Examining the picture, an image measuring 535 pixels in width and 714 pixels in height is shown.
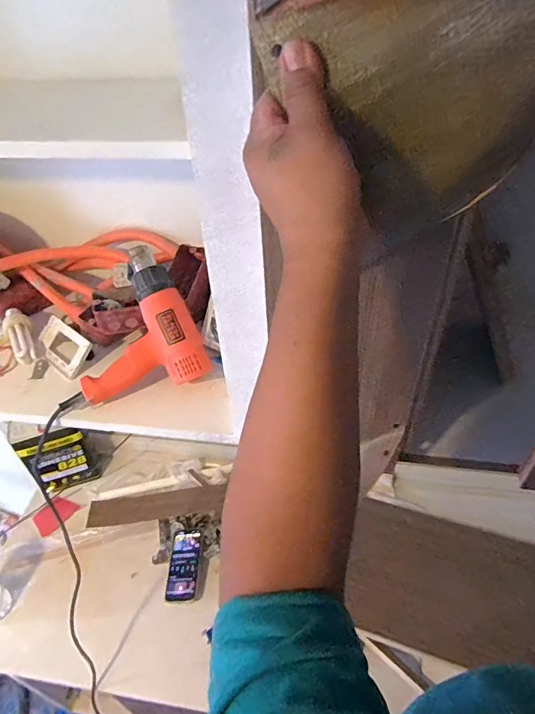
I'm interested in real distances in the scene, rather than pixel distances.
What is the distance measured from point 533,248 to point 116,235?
71.4 cm

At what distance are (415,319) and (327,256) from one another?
0.645 ft

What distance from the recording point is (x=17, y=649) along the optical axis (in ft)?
3.341

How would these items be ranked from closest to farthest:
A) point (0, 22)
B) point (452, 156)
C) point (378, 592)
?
point (452, 156)
point (0, 22)
point (378, 592)

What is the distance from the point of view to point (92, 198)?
32.86 inches

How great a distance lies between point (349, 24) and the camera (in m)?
0.262

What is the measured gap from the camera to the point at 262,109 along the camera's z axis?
0.283m

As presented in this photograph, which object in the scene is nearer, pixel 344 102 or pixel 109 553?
pixel 344 102

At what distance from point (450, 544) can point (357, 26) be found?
1.060 m

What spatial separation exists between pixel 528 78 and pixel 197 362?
496mm

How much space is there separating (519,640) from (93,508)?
1016mm

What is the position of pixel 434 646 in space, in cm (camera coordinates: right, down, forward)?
(33.5, 58.0, 89.5)

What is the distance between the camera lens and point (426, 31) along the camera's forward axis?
25.0cm

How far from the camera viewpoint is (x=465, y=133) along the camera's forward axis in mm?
292

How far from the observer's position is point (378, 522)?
1.078 meters

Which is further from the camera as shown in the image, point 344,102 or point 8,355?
point 8,355

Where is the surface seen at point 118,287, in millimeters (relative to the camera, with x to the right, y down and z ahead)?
(-252, -117, 752)

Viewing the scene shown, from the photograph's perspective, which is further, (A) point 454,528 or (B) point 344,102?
(A) point 454,528

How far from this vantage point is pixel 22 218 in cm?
84.7

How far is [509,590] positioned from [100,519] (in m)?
0.980

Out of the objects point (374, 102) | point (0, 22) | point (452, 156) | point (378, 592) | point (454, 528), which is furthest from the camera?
point (454, 528)

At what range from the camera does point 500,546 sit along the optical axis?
1.008 metres

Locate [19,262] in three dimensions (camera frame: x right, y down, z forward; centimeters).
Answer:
(-43.0, -16.4, 77.4)
